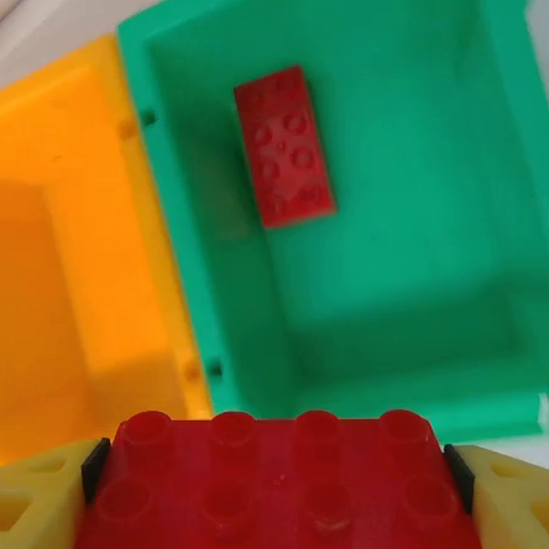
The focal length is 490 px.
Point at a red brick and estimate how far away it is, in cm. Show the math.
Pixel: (285, 145)
Opposite edges: (266, 76), (299, 221)
Span in the image = sqrt((299 - 266)**2 + (221 - 76)**2) = 149 px
Actual span ~ 6.4 cm
Distance = focal length * actual span / span in the image = 490 * 6.4 / 149 = 21.0 cm
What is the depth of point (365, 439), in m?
0.084
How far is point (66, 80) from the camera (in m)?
0.177
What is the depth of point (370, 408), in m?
0.190
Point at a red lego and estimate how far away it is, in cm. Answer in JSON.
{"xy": [280, 513], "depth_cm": 7.1}
